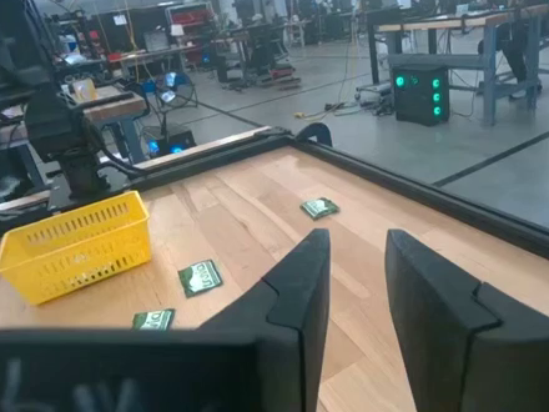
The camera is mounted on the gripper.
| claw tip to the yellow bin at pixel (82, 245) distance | 16.1 inches |
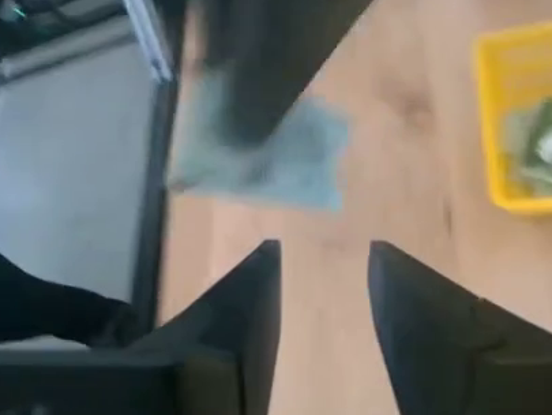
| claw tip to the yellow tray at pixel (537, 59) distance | 9.7 inches |
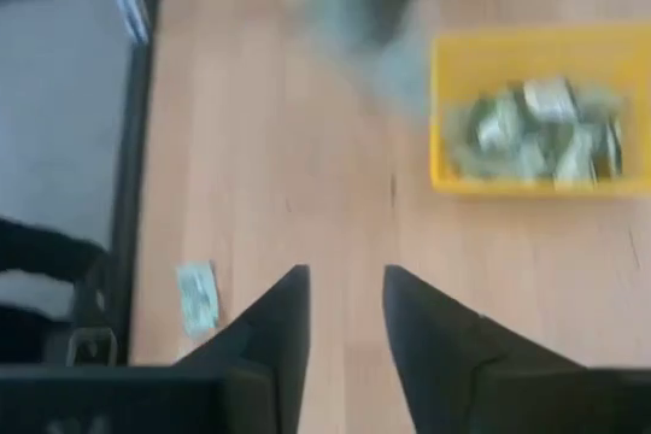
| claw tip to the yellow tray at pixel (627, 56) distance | 11.7 inches |
